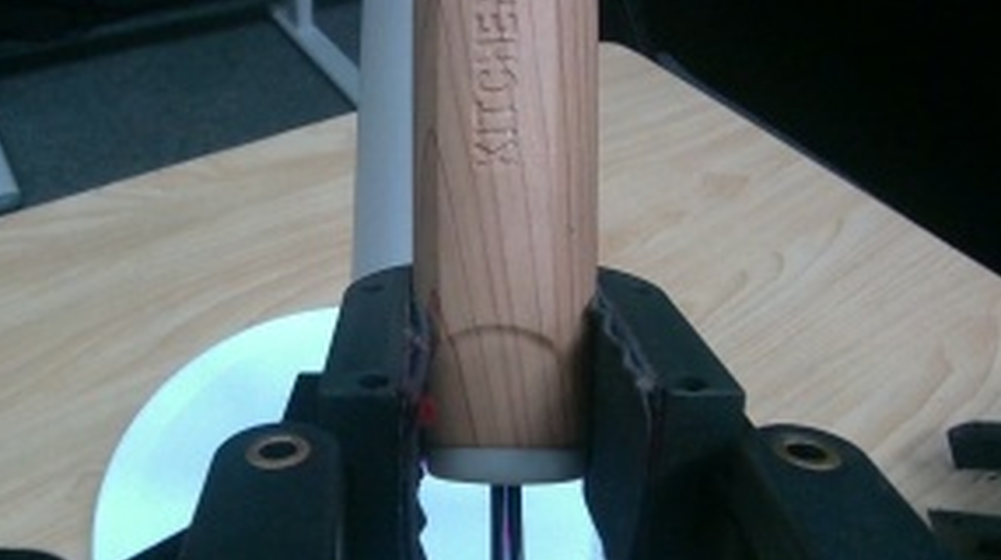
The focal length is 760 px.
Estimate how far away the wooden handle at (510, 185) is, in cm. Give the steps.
Physical size ≈ 2.3 cm
Edge pixels: (414, 185), (593, 185)
Size in the image = 593 − 414 = 179 px
Distance = focal length × physical size / size in the image = 760 × 2.3 / 179 = 9.8 cm
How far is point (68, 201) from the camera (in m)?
0.424
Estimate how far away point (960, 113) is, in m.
1.245
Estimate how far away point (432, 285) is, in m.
0.098
